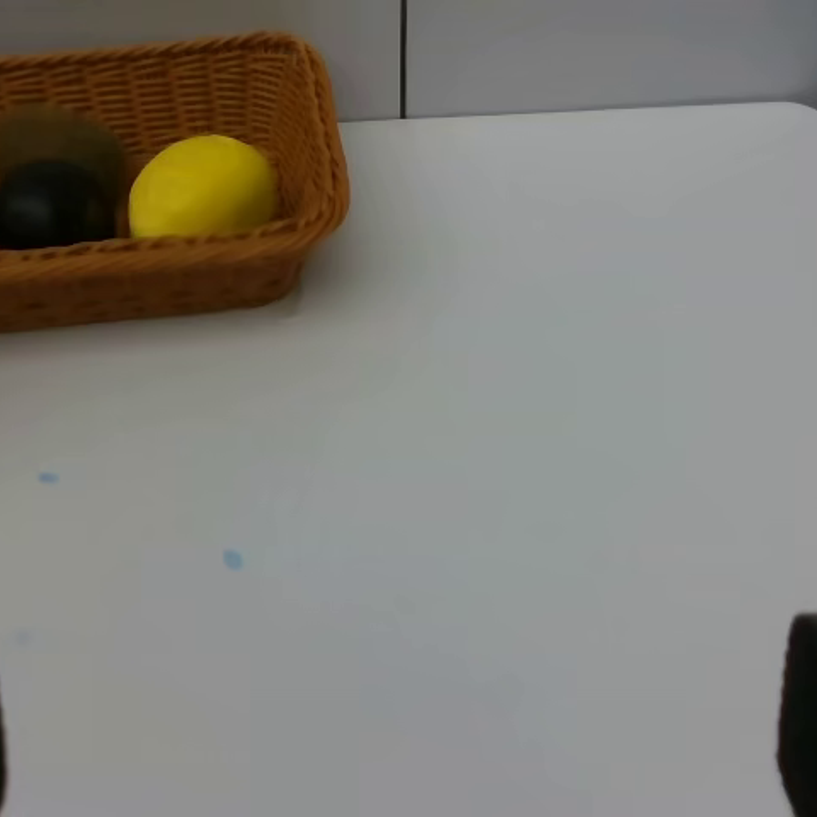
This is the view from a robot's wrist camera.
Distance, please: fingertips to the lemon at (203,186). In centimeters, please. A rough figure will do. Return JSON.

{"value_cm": 43}

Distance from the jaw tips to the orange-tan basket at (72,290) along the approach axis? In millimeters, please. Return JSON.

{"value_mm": 397}

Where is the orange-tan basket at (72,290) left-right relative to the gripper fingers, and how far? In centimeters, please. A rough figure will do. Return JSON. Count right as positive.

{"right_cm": -14}

